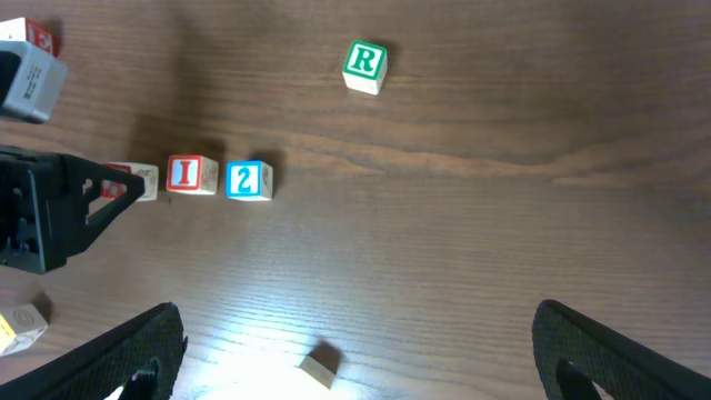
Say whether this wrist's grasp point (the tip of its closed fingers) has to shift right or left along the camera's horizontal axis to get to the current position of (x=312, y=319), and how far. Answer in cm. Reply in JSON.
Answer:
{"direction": "left", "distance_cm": 3.3}

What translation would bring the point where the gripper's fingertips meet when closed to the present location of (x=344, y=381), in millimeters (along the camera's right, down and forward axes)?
(-6, 117, 203)

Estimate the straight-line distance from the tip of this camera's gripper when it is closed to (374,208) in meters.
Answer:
0.217

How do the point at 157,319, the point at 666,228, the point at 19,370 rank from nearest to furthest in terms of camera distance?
the point at 157,319 → the point at 666,228 → the point at 19,370

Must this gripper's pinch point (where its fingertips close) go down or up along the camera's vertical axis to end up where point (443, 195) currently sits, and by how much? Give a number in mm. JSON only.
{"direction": "up", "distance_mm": 38}

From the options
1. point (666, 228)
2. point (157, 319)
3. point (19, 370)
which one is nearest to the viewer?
point (157, 319)

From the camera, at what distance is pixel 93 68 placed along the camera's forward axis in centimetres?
35.5

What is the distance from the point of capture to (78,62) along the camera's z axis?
1.175 ft

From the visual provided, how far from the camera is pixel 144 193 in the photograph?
0.301 m

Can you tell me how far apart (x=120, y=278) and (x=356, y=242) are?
8.71 inches

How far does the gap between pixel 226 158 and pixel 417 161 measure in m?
0.172

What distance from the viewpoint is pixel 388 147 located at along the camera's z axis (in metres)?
0.314

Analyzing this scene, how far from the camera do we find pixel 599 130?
0.295m

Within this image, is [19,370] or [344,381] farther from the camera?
[19,370]

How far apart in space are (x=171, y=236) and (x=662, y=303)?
0.411m

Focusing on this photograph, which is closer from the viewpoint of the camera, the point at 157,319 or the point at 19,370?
the point at 157,319

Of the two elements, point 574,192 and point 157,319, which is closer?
point 157,319

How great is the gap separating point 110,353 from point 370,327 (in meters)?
0.252

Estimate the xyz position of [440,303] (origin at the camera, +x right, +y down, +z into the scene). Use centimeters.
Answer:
(7.3, 8.7, 29.6)

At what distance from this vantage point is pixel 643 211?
0.284 meters

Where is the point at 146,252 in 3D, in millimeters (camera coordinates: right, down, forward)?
(-189, 50, 329)

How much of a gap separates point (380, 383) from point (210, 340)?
0.151 metres

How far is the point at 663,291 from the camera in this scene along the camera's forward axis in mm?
277

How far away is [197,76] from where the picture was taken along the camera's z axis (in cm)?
34.2

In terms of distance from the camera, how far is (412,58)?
0.319m

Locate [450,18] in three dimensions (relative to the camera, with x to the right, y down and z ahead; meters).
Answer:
(0.088, -0.160, 0.319)

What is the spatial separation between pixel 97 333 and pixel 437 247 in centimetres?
31.7
